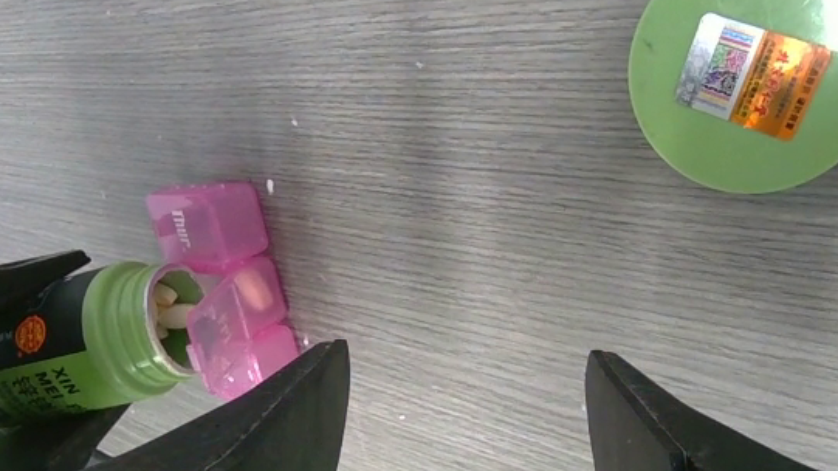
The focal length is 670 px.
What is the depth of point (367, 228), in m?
0.223
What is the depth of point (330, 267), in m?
0.240
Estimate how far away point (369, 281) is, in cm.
23.2
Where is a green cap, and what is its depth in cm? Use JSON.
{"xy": [764, 47], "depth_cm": 12.6}
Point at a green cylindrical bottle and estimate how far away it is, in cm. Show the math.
Position in the image: (62, 357)
Edge pixels: (32, 299), (64, 414)
Span in pixels = sqrt((64 - 32)^2 + (414 - 299)^2) = 119 px
True span ≈ 4.1 cm
Depth = focal length * true span / span in pixels = 670 * 4.1 / 119 = 23.1 cm
